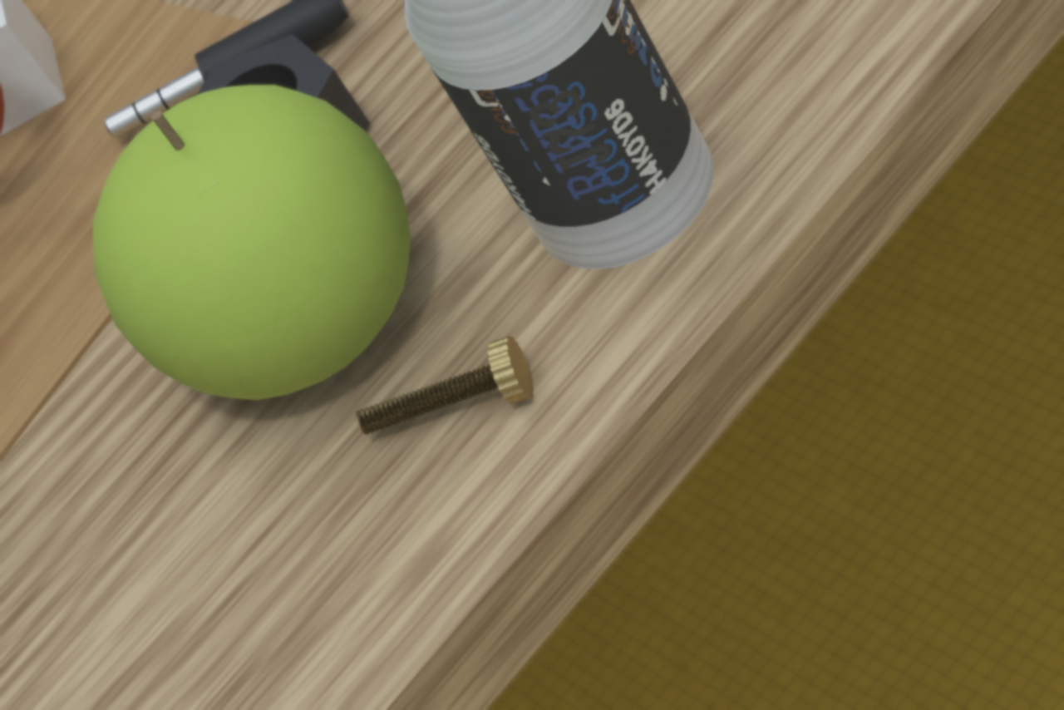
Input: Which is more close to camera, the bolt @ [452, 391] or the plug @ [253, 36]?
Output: the bolt
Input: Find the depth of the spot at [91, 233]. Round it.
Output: 64 cm
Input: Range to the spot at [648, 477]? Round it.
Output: 54 cm
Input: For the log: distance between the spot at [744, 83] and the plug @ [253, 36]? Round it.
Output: 14 cm
